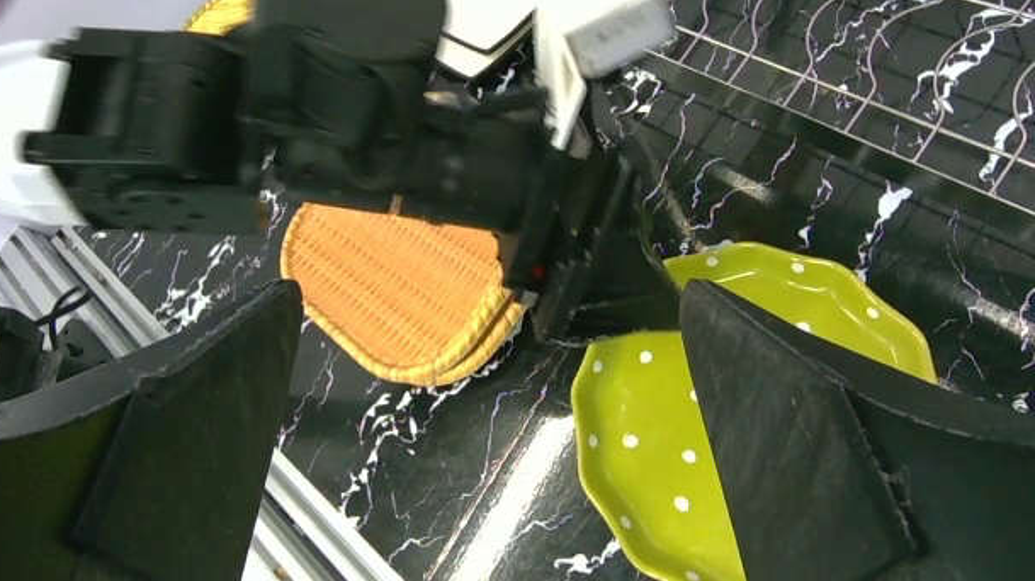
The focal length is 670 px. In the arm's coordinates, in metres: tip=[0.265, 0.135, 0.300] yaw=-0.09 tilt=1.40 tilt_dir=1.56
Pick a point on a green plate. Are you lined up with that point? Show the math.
Green plate: at (648, 473)
Spot straight below the gripper: (700, 465)
Error right in the picture ≈ -0.028 m
Error up in the picture ≈ -0.004 m
Picture right, in the arm's axes = (cos(yaw), sin(yaw)) = (cos(-0.09), sin(-0.09)) = (0.996, -0.090)
Picture up, in the arm's axes = (-sin(yaw), cos(yaw)) = (0.090, 0.996)
Move = error right × picture right + error up × picture up = -0.028 × (0.996, -0.090) + (-0.004) × (0.090, 0.996) = (-0.028, -0.001) m
Target = tip + move = (0.265, 0.135) + (-0.028, -0.001) = (0.237, 0.134) m
Distance to move = √((-0.028)² + (-0.001)²) = 0.028 m
Lined up (within 0.02 m)? 0.028 ≥ 0.02, so no
